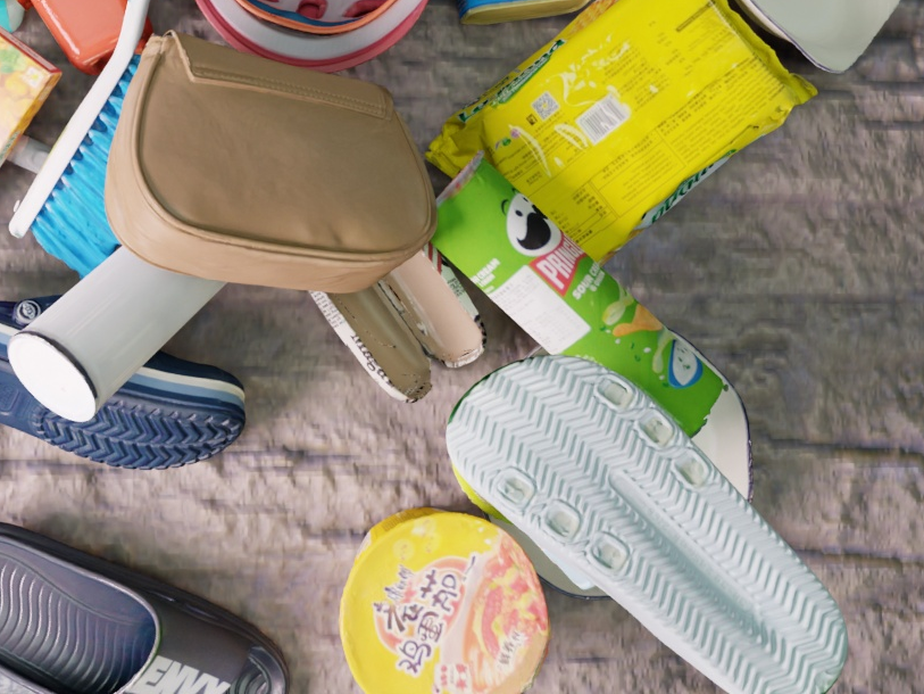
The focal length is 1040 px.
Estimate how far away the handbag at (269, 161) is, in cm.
65.5
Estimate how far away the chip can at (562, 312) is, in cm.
71.6
